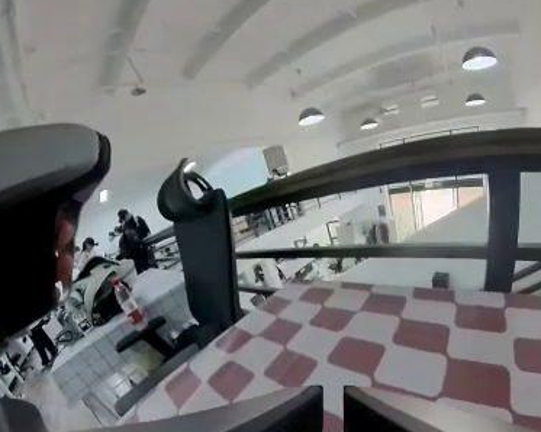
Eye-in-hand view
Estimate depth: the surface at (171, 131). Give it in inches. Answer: 170
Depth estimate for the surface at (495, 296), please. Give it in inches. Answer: 9
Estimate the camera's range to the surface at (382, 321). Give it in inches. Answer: 12
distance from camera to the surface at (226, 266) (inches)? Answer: 24
